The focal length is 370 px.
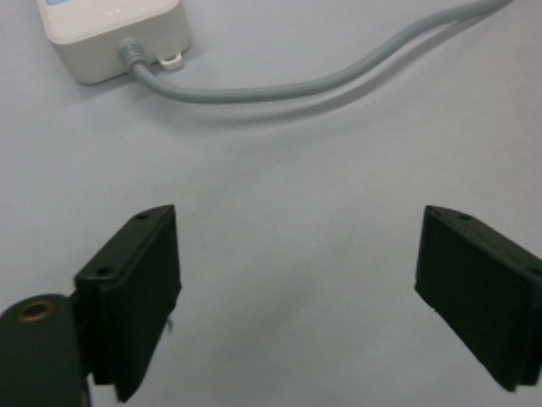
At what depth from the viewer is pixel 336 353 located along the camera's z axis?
13.8 centimetres

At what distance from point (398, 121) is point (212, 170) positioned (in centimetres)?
9.7

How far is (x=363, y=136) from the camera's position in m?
0.183

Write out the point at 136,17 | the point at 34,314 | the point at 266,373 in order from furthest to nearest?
the point at 136,17 → the point at 266,373 → the point at 34,314

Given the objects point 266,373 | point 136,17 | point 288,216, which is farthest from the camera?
point 136,17

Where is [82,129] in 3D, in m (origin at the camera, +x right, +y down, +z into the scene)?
(-0.098, -0.038, 0.189)

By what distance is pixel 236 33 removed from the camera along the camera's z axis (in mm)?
219

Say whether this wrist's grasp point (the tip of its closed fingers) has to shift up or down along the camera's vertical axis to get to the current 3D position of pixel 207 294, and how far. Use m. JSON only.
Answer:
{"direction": "down", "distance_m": 0.029}

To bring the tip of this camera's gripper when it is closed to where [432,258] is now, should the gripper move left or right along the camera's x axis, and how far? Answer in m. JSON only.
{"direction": "right", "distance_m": 0.031}

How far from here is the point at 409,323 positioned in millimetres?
143

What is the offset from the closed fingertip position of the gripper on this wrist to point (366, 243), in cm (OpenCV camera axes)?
(3.2, 0.9, 4.4)

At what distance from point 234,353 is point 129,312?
8.1 cm

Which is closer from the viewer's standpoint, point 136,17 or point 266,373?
point 266,373

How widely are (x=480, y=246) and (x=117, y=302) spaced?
0.237 feet

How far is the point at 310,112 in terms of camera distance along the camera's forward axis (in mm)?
190

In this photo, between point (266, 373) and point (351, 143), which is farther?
point (351, 143)

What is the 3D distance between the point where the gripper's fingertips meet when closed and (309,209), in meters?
0.053

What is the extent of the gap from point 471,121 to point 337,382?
142 millimetres

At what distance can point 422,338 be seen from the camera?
14.0 cm

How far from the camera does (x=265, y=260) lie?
0.155 metres

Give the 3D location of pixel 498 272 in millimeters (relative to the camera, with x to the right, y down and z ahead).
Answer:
(45, 13, 72)

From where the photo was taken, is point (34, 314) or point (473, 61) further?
point (473, 61)

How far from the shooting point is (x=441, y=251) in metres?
0.088

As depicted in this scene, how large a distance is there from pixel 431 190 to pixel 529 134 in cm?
6.3

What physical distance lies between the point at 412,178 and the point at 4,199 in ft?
0.630

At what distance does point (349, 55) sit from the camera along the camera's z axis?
0.682ft

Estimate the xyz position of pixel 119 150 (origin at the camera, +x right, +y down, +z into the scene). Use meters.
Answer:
(-0.076, -0.027, 0.183)
